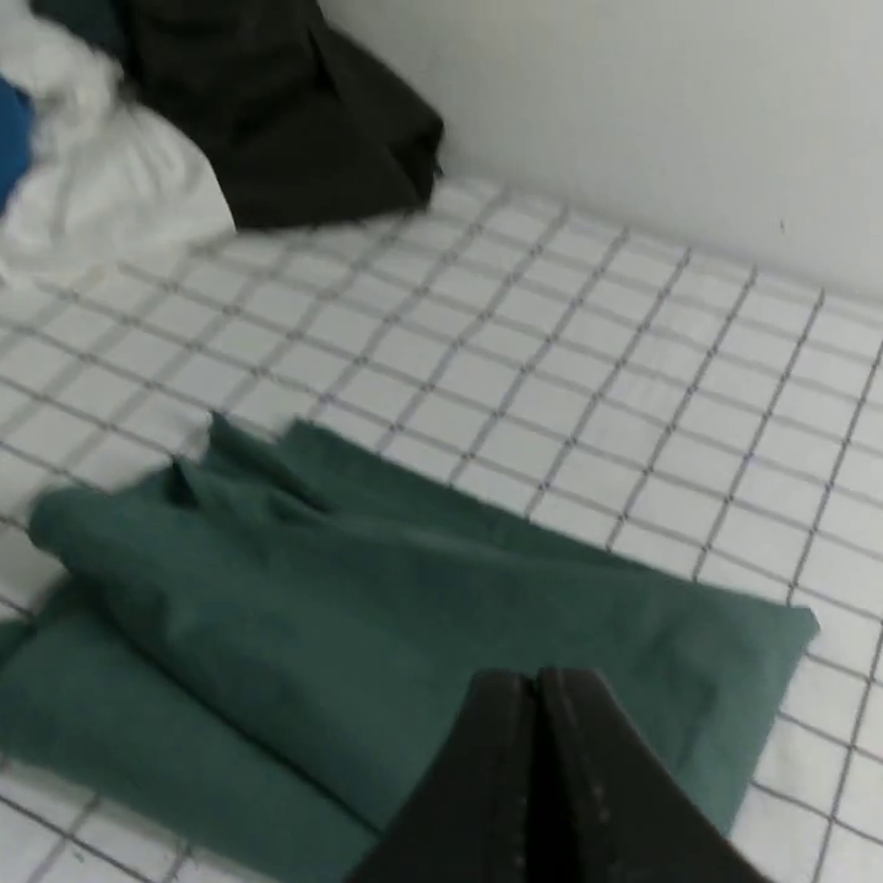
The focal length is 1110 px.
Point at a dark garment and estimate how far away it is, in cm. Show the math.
Pixel: (315, 133)
Edge pixels: (162, 114), (437, 114)
Size in the image = 437 - 162 = 275 px
Real size: about 19.1 cm
Depth = focal length * real size / size in the image = 1110 * 19.1 / 275 = 77.1 cm
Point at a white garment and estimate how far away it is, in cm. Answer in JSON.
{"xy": [114, 200], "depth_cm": 74.6}
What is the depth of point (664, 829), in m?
0.083
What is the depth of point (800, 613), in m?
0.515
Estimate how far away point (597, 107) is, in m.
0.763
